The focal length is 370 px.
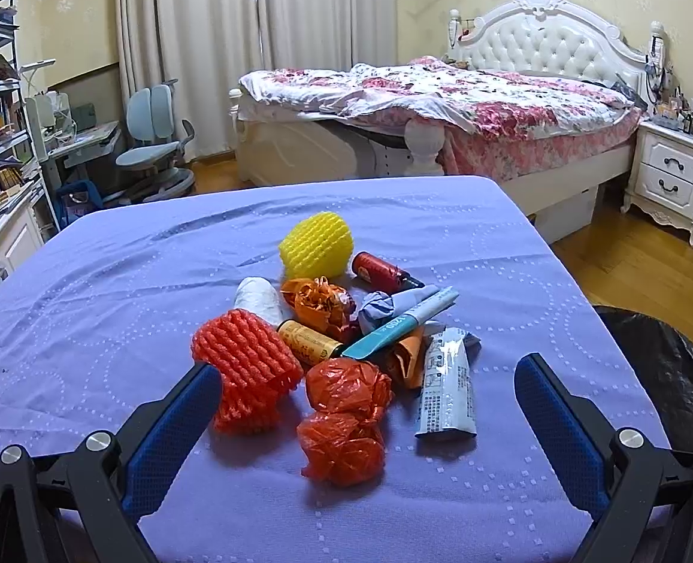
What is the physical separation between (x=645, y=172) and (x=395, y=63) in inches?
98.80

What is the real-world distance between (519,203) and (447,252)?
2.925 feet

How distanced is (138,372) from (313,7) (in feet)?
10.401

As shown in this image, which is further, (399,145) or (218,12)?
(218,12)

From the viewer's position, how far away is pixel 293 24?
242.2 cm

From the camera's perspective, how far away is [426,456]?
0.190 m

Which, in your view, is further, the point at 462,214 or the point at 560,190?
the point at 560,190

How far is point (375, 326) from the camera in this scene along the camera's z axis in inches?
9.59

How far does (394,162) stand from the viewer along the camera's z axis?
956mm

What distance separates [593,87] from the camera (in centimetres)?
137.6

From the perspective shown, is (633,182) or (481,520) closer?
(481,520)

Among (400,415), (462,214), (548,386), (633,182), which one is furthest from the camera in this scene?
(633,182)

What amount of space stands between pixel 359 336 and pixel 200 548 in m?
0.175

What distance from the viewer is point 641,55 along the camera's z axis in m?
1.338

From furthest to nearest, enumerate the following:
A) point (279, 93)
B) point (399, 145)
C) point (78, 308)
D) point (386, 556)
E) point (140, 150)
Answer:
1. point (140, 150)
2. point (279, 93)
3. point (399, 145)
4. point (78, 308)
5. point (386, 556)

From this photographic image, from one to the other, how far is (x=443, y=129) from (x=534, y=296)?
0.571 m

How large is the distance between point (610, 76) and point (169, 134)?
2926mm

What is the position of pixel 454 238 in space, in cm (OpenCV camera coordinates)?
(11.7, -4.6, 38.4)

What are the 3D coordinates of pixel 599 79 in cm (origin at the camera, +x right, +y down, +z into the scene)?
(160.4, -127.1, 166.1)

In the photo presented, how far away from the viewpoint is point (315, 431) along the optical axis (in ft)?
0.568

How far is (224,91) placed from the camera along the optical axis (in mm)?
2484

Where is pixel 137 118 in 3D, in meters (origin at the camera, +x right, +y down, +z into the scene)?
(-1.441, -1.076, 2.028)

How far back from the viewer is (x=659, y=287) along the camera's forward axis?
1.106 m
